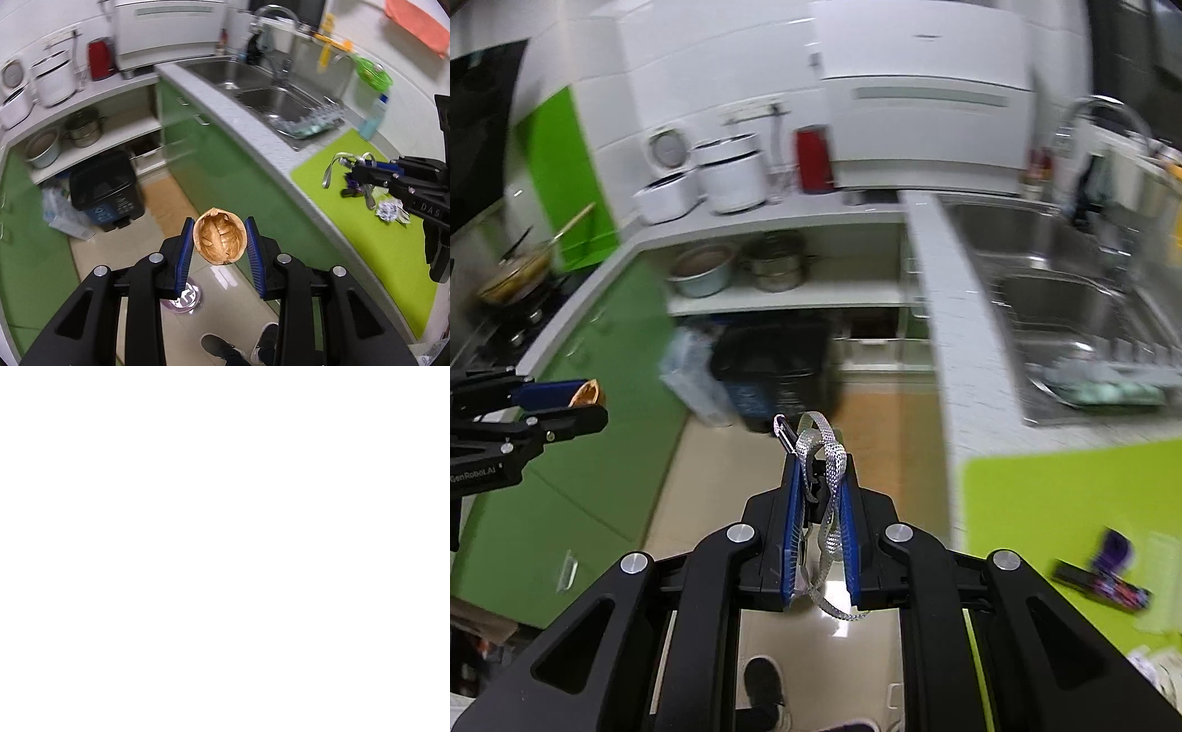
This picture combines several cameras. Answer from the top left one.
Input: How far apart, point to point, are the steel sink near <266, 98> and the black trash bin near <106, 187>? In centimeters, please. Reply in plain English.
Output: The Euclidean distance from the steel sink near <266, 98> to the black trash bin near <106, 187> measures 89.1 cm.
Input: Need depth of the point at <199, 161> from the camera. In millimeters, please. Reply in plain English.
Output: The point at <199, 161> has a depth from the camera of 816 mm.
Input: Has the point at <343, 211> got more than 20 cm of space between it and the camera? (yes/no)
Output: Yes
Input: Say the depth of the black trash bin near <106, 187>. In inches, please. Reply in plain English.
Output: The black trash bin near <106, 187> lies at roughly 32.5 in from the camera.
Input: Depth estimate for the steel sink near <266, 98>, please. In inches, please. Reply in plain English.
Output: The distance from the camera to the steel sink near <266, 98> is 29.4 in.
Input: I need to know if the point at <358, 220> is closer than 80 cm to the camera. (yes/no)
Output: Yes
